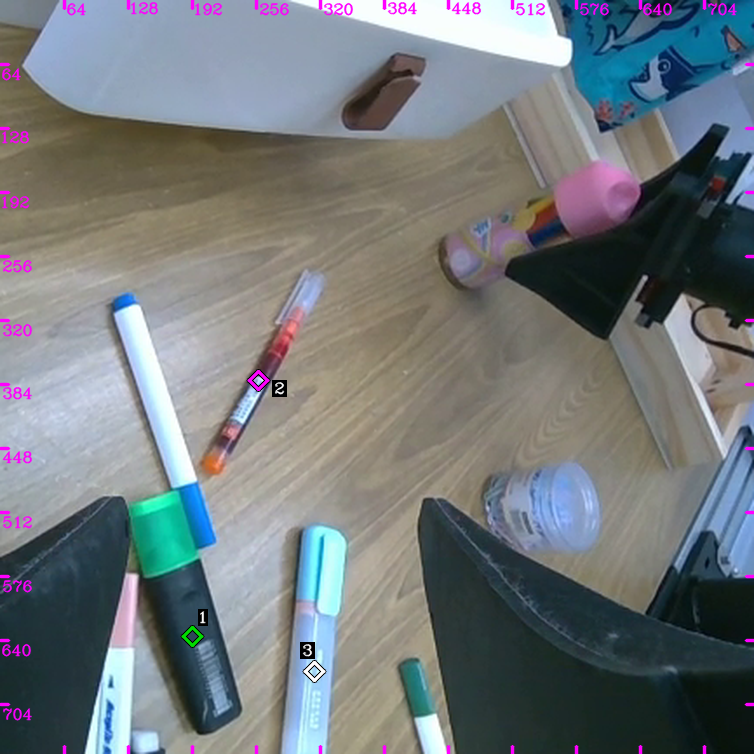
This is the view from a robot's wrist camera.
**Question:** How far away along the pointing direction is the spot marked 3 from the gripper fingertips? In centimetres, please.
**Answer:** 4.1

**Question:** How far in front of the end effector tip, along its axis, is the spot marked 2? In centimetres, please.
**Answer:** 16.6

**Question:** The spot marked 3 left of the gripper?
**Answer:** nope

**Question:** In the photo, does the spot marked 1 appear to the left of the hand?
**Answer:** yep

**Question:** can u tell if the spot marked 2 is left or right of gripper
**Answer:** left

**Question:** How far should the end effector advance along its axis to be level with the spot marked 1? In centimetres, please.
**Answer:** 3.8

